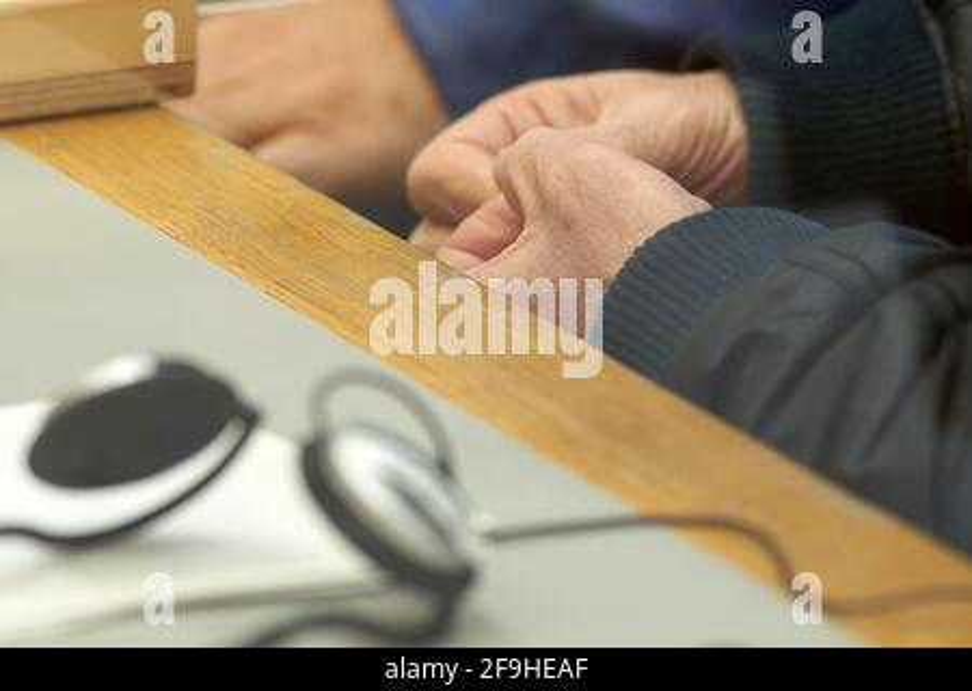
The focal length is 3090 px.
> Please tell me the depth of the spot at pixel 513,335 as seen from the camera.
About 84.6 centimeters
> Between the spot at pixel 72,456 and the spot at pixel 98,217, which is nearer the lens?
The spot at pixel 72,456
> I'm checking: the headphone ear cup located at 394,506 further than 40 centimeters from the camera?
Yes
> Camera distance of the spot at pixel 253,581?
About 74.6 centimeters
